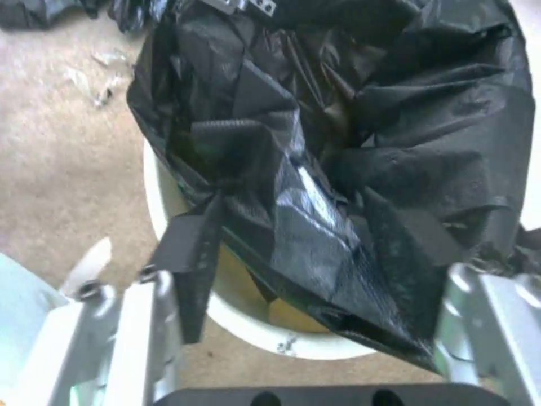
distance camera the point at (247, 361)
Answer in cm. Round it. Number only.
47
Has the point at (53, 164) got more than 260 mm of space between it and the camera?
Yes
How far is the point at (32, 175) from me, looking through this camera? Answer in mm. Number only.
566
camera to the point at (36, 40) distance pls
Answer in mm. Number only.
743
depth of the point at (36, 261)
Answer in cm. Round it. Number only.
49
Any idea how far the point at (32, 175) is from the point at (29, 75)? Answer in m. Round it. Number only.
0.26
